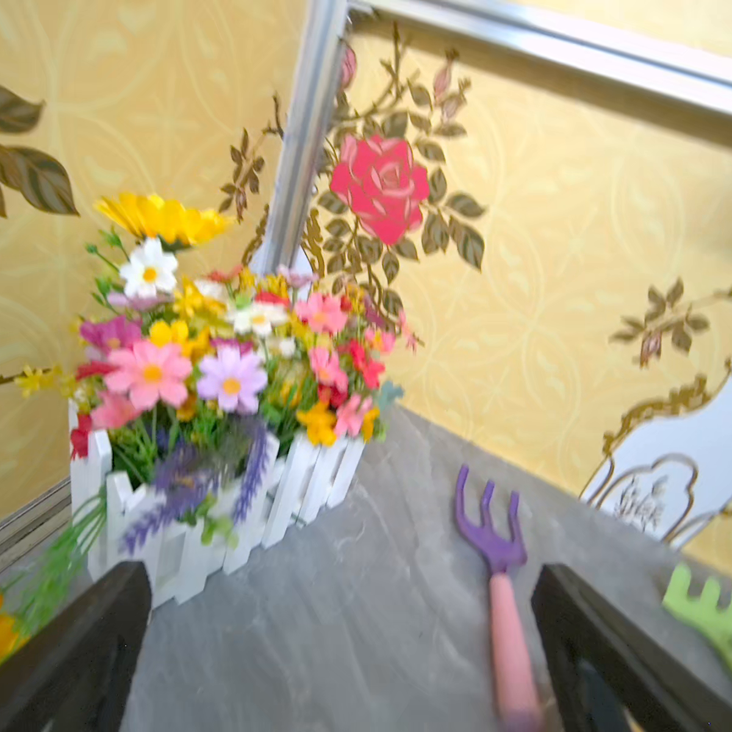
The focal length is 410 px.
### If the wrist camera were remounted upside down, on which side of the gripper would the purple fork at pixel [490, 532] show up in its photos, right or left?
left

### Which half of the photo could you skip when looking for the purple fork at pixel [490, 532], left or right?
left

